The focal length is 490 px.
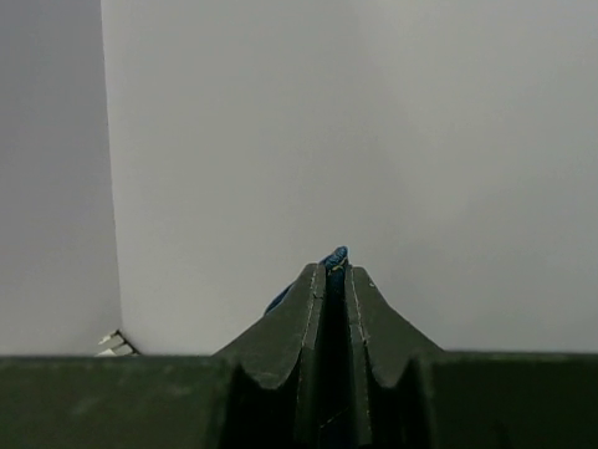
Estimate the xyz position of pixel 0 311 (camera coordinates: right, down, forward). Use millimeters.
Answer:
(-443, 129, 763)

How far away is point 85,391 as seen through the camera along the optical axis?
0.034m

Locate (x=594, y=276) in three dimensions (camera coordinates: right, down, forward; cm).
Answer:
(21.7, 3.9, 34.3)

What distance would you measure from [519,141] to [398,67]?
112mm

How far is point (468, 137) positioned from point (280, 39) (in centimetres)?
20.3

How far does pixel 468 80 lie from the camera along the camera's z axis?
35.3 centimetres

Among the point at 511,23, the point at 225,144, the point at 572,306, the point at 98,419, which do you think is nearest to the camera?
the point at 98,419

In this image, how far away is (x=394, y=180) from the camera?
0.430 m

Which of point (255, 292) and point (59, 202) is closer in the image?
point (255, 292)

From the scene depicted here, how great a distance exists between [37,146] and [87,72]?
0.391ft

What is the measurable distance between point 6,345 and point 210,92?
21.62 inches

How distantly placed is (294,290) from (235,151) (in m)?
0.461

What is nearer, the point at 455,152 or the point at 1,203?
the point at 455,152

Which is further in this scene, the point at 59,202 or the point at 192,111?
the point at 59,202

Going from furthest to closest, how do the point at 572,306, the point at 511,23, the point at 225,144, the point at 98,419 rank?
the point at 225,144
the point at 572,306
the point at 511,23
the point at 98,419

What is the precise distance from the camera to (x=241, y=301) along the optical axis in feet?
2.172

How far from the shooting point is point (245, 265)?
629mm

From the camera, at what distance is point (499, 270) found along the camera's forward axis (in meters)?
0.393

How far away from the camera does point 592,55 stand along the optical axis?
29.3cm

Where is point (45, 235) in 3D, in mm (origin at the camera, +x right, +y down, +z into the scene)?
(-376, 16, 755)

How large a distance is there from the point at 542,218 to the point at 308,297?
303 millimetres

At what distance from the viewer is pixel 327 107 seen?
0.449 meters

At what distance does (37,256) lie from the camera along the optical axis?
0.765 metres
